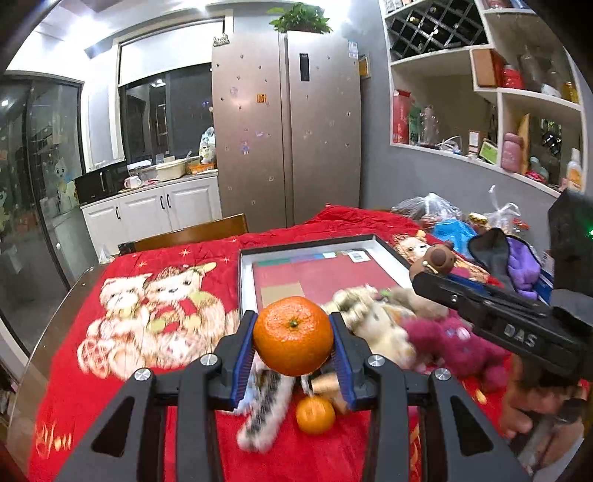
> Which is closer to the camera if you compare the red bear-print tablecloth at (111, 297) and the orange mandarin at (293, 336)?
Between the red bear-print tablecloth at (111, 297) and the orange mandarin at (293, 336), the lens is nearest to the orange mandarin.
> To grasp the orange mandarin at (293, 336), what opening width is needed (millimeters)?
To grasp the orange mandarin at (293, 336), the gripper must open about 35 millimeters.
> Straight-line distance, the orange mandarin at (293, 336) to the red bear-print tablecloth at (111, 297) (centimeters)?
The distance from the orange mandarin at (293, 336) to the red bear-print tablecloth at (111, 297) is 47.3 centimeters.
